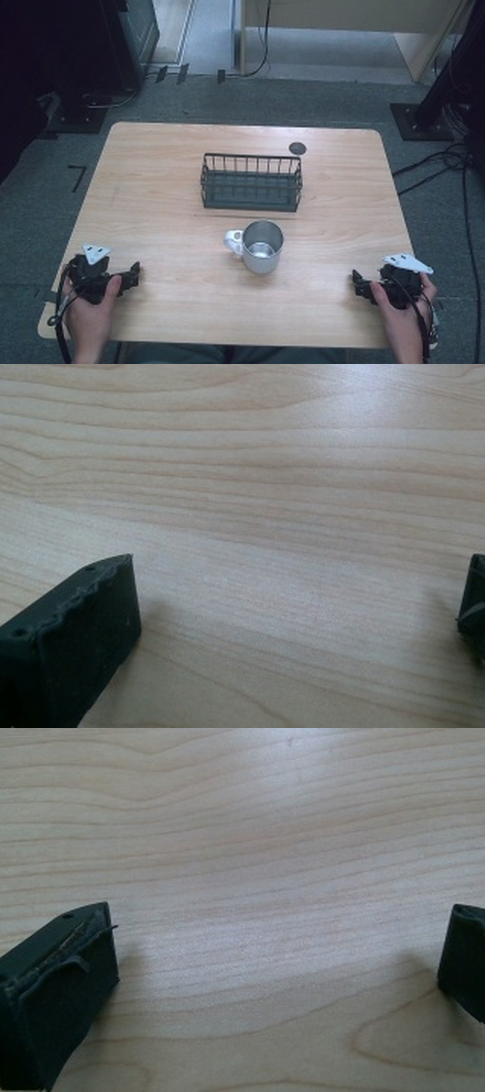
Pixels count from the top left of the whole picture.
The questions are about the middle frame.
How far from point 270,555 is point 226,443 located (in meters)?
0.05

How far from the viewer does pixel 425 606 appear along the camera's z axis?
9.4cm

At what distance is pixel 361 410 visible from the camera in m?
0.13

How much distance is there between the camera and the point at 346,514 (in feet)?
0.36

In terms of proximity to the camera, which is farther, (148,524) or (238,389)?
(238,389)

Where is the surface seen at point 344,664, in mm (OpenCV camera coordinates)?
(28, 33, 89)

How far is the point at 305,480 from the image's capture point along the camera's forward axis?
0.12 meters

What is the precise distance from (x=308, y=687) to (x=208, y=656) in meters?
0.03

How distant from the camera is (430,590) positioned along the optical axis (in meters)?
0.10

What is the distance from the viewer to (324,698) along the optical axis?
85 mm

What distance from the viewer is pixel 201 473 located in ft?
0.40

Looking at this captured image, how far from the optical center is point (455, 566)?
0.10m

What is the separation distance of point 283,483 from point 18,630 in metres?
0.09

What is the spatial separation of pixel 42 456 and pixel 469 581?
0.488ft

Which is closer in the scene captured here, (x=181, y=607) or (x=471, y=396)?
(x=181, y=607)

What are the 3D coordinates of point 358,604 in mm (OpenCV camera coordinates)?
(35, 17, 96)

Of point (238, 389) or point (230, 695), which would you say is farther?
point (238, 389)
